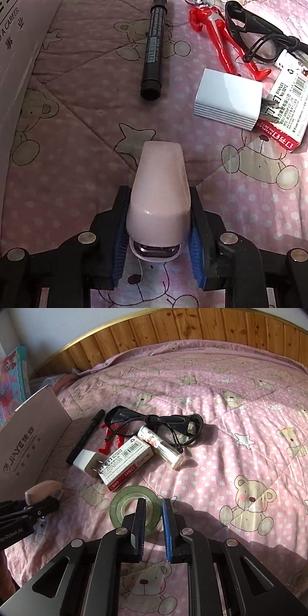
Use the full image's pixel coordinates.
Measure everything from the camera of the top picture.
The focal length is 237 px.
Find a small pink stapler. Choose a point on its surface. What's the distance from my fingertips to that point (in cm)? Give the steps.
Where the fingertips would meet: at (156, 193), depth ≈ 13.1 cm
Small pink stapler: at (159, 198), depth ≈ 9.1 cm
Forward = object depth - fingertip depth = 9.1 - 13.1 = -4.0 cm
Right of the fingertips ≈ 0.1 cm
Down from the fingertips ≈ -0.8 cm
Distance = √(forward² + right² + down²) = √((-4.0)² + 0.1² + (-0.8)²) = 4.1 cm
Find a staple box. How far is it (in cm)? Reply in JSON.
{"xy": [292, 106], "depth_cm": 15.4}
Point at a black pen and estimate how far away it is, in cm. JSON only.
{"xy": [154, 45], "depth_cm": 17.2}
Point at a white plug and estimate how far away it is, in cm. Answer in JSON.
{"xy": [228, 99], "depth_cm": 14.3}
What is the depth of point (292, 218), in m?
0.129
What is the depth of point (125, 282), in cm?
10.5
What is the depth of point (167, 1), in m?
0.221
